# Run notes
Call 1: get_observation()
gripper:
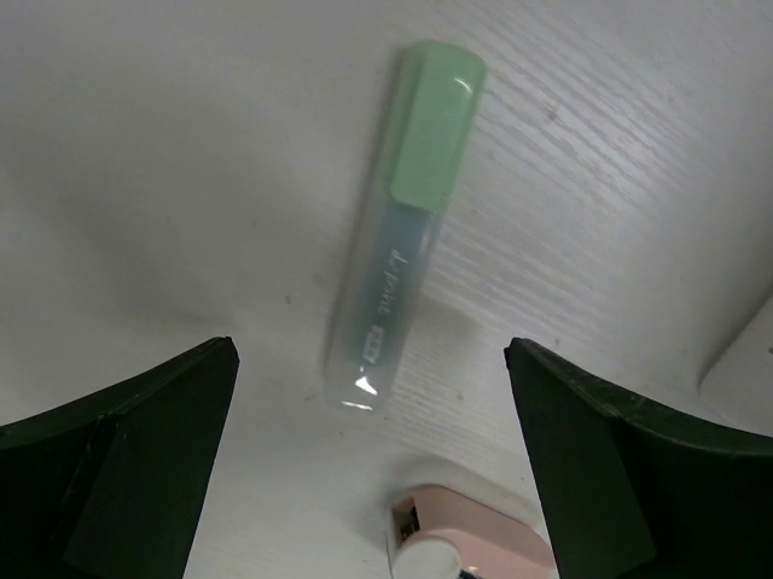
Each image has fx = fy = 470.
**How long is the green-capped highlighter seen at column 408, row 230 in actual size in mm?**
122

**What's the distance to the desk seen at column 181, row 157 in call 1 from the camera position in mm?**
143

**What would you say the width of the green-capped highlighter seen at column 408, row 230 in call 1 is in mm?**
26

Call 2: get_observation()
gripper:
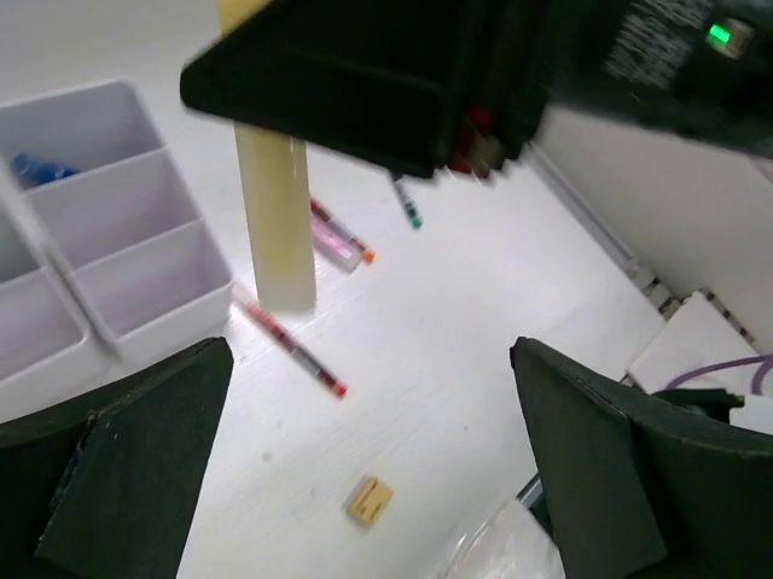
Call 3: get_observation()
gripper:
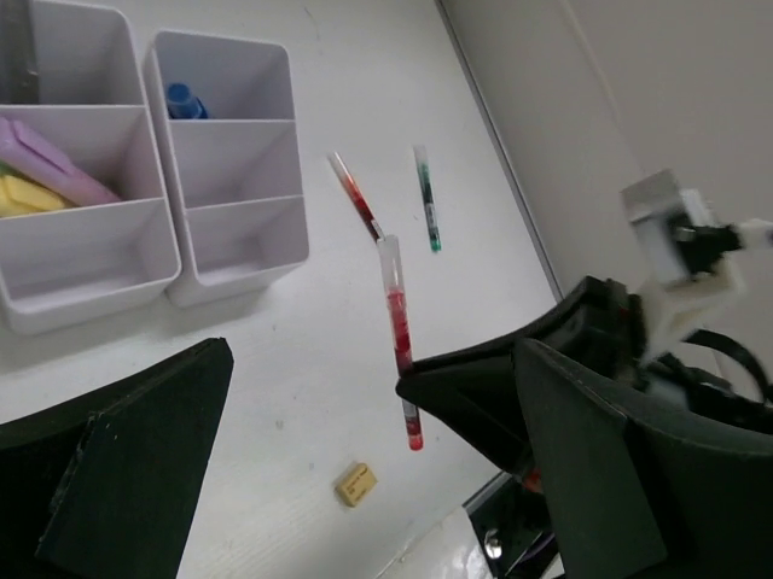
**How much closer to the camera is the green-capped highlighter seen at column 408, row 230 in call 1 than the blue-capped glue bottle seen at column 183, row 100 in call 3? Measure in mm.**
146

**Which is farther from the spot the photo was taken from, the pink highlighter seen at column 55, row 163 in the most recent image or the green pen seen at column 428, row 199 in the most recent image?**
green pen

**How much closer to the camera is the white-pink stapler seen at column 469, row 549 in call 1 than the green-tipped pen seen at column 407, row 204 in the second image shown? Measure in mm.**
353

